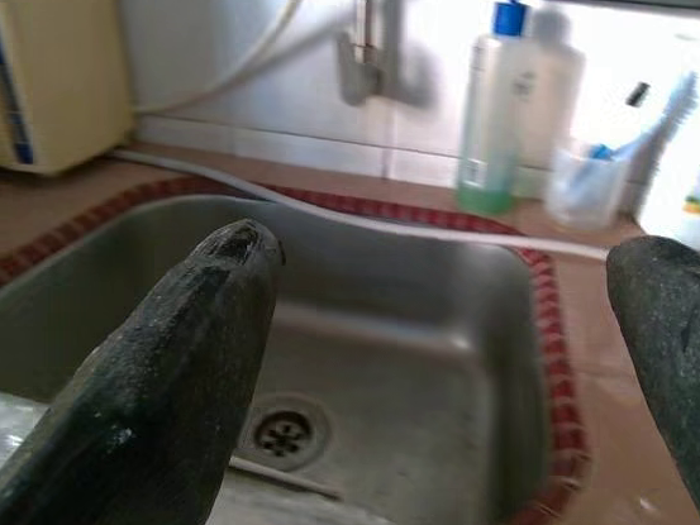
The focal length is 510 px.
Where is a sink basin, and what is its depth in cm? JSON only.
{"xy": [401, 401], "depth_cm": 50.6}
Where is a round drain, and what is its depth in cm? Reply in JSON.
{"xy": [286, 433], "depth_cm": 47.1}
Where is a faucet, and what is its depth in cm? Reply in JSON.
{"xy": [360, 67], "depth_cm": 48.4}
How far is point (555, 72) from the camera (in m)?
0.518
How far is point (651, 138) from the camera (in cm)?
49.1
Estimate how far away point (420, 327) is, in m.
0.555
